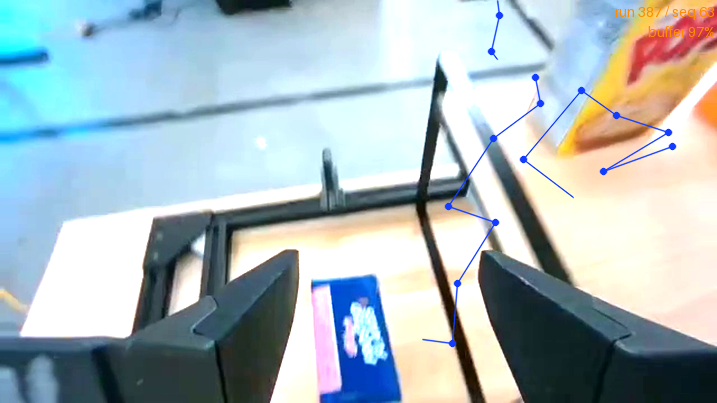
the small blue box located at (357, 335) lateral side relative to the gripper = left
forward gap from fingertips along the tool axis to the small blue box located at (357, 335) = 6.5 cm
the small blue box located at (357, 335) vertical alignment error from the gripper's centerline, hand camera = 7.9 cm down
